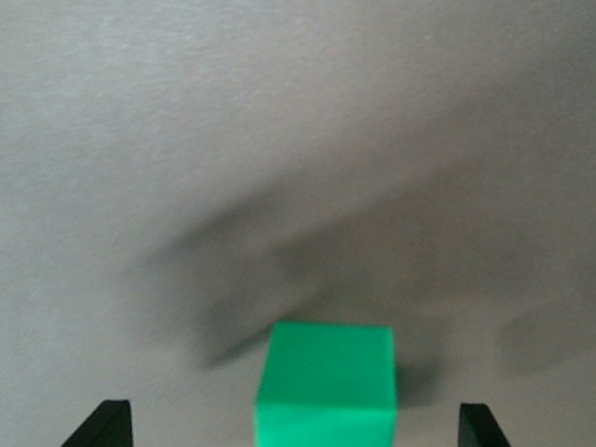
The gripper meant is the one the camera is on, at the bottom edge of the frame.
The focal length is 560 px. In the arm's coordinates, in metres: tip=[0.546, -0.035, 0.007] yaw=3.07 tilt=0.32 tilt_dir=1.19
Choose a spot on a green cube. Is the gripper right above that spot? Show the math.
Green cube: pixel (324, 421)
Where the gripper would land: (296, 438)
Offset right in the picture ≈ 0.011 m
Offset up in the picture ≈ 0.025 m
Picture right, in the arm's axes = (cos(yaw), sin(yaw)) = (cos(3.07), sin(3.07)) = (-0.997, 0.072)
Picture up, in the arm's axes = (-sin(yaw), cos(yaw)) = (-0.072, -0.997)
Move = offset right × picture right + offset up × picture up = 0.011 × (-0.997, 0.072) + 0.025 × (-0.072, -0.997) = (-0.013, -0.024) m
Target = tip + move = (0.546, -0.035) + (-0.013, -0.024) = (0.533, -0.059) m
Length of the move = √((-0.013)² + (-0.024)²) = 0.027 m
Lined up (within 0.02 m)? 0.027 ≥ 0.02, so no
